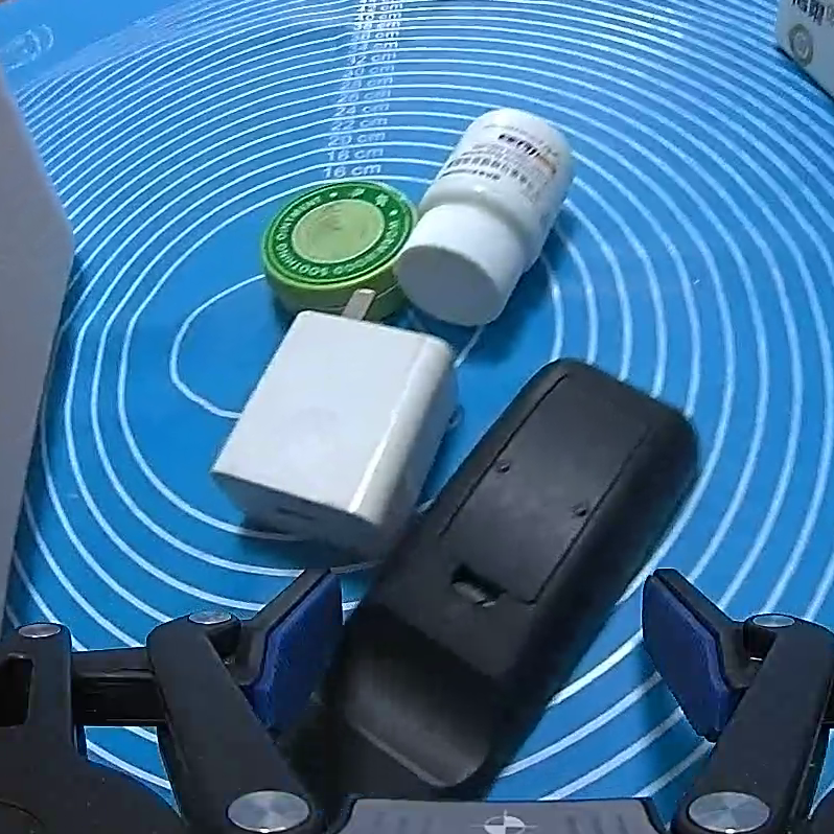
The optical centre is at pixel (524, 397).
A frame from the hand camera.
Using a camera-centered coordinate system with x right, y down, z forward, where is the charger, in inches? -> [-1.5, 0.3, 6.9]
Hey, could you tell me where the remote sits relative to the gripper camera? Give me x, y, z in inches, with the axes defined as x right, y down, z forward. -> [0.0, 1.3, 6.4]
